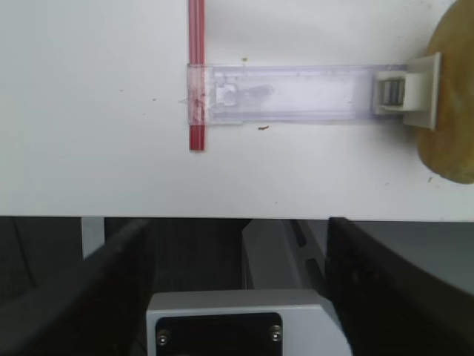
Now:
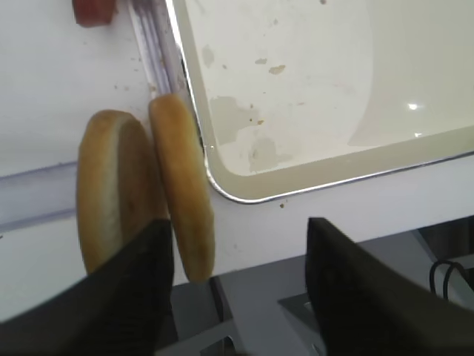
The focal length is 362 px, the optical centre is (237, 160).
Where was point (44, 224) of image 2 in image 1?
[309, 123]
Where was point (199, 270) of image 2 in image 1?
moved
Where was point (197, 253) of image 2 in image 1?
moved
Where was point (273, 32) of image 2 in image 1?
out of view
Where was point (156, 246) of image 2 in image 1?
on the gripper
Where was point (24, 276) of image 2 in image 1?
[273, 171]
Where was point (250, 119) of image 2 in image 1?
out of view
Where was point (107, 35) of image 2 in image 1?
out of view
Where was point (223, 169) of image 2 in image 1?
out of view
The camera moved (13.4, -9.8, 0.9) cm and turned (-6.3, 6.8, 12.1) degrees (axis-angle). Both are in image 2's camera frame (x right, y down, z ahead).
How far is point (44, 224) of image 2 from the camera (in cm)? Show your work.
Match in image 1: (309, 123)
Lens distortion: small
Without the rotation = (309, 123) rotated by (6.3, -6.8, -12.1) degrees = (253, 73)
Disparity in x = 253 - 44 = 209 px
Pixels from centre = 253 - 237 = 16 px
Depth = (focal length × move right - pixels from centre × move ahead) / disparity = (362 × 13.4 - 16 × 0.9) / 209 = (4850.8 - 14.4) / 209 = 4836.4 / 209 = 23.1 cm
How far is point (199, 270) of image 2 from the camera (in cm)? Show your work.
Match in image 1: it moved, so can't triangulate
Depth by eye ≈ 15.4 cm
